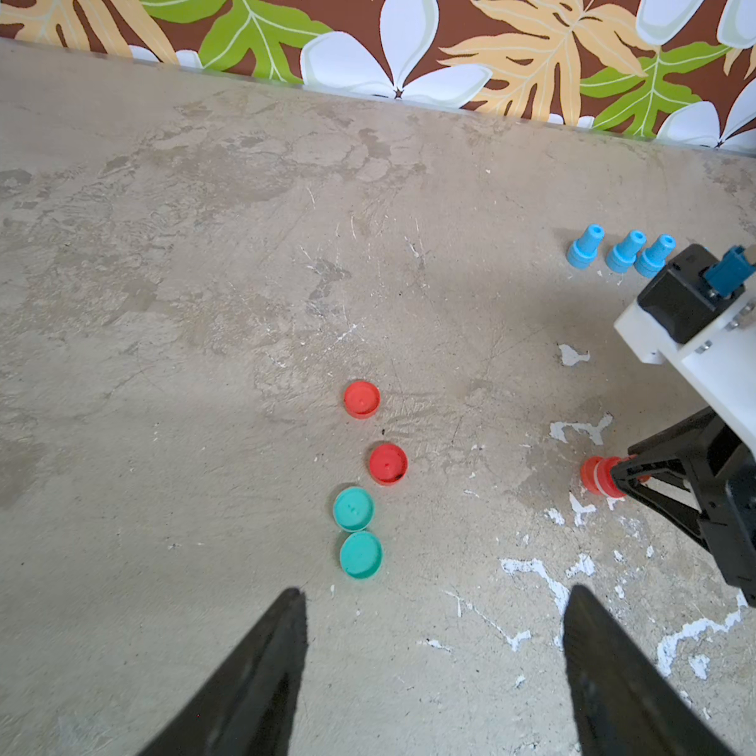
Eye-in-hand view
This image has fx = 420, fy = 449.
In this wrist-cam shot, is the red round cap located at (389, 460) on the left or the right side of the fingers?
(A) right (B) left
B
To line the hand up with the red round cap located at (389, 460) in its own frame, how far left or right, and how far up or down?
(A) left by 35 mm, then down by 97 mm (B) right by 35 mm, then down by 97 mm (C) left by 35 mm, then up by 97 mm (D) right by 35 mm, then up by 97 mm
A
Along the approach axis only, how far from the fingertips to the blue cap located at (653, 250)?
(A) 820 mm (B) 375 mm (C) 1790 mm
B
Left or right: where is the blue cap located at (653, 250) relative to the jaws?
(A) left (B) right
B
